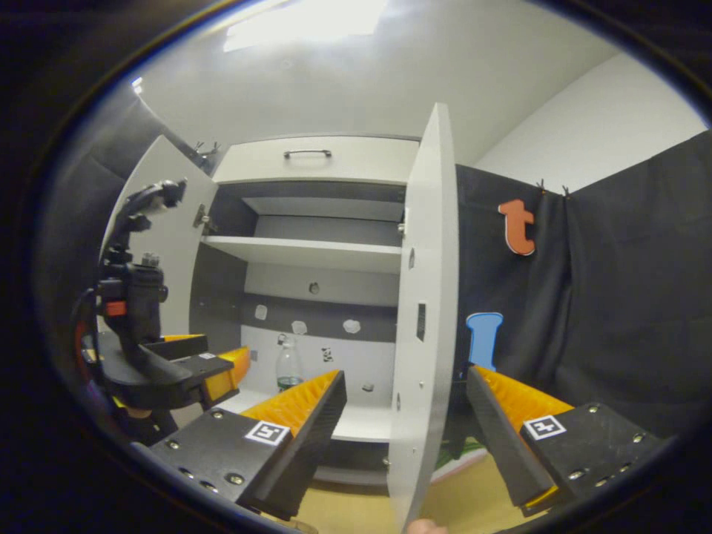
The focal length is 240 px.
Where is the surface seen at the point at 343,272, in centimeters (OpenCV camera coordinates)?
(-3.6, 1.7, 65.1)

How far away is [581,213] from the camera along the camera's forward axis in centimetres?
60.0

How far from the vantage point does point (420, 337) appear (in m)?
0.193

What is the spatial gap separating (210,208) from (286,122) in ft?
5.301

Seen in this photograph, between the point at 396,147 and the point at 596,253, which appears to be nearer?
the point at 396,147

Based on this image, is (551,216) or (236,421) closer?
(236,421)

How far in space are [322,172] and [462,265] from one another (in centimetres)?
52.8

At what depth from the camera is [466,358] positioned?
2.145 ft

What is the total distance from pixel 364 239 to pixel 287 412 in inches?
22.76

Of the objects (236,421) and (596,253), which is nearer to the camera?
(236,421)

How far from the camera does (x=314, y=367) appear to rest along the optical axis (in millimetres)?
604

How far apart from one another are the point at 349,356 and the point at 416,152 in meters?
0.594

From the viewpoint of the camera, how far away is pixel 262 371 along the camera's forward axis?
602mm

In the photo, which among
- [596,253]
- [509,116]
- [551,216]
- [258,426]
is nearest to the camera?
[258,426]

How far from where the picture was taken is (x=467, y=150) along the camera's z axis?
170.3cm

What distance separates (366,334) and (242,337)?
373mm

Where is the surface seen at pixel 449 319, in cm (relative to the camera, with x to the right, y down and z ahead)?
(6.2, 4.0, 14.7)

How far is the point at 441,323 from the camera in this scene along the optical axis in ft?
0.481

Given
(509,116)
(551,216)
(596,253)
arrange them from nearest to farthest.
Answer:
1. (596,253)
2. (551,216)
3. (509,116)

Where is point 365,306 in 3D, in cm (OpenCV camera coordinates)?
(2.3, 12.1, 63.0)

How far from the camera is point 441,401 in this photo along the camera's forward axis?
0.136 meters

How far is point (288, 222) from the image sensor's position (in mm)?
676

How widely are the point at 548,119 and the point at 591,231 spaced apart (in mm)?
1081
